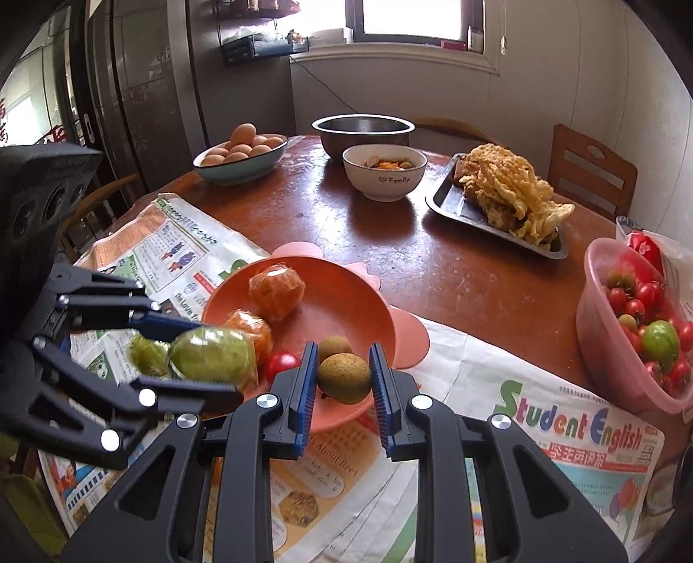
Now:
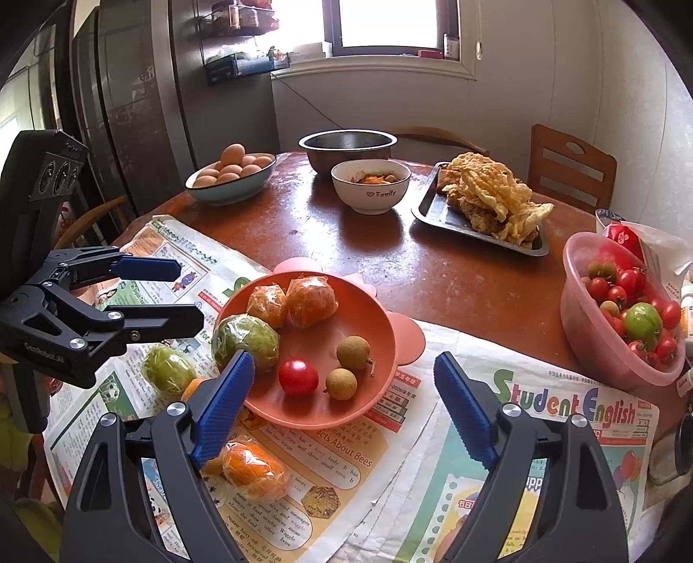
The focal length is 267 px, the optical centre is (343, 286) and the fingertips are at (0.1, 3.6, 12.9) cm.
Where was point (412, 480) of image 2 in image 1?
[400, 495]
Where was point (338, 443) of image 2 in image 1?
[323, 447]
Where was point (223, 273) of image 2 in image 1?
[222, 255]
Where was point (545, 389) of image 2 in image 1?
[554, 406]
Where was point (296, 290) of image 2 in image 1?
[291, 277]
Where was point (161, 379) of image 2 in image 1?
[145, 363]
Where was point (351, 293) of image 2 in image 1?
[353, 284]
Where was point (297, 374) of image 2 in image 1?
[285, 369]
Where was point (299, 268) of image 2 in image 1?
[299, 253]
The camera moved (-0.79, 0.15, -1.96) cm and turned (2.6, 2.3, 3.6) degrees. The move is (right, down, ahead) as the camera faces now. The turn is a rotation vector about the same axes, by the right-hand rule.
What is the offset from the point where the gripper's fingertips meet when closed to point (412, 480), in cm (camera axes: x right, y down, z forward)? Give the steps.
Match in image 1: (400, 495)
Lens distortion: too large to triangulate
Depth ≈ 13.6 cm
Right of the camera ≈ 4.6 cm
Down from the camera ≈ 12.8 cm
Offset = (right, down, depth) − fingertips = (4.6, 12.8, 13.6) − (0.1, 3.6, 12.9) = (4.5, 9.2, 0.7) cm
Between the fingers? no
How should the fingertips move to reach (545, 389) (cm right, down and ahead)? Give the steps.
Match in image 1: (554, 406)
Lens distortion: too large to triangulate
Depth ≈ 16.1 cm
Right of the camera ≈ 16.8 cm
Down from the camera ≈ 8.6 cm
Offset = (right, down, depth) − fingertips = (16.8, 8.6, 16.1) − (0.1, 3.6, 12.9) = (16.7, 5.0, 3.2) cm
Between the fingers? no
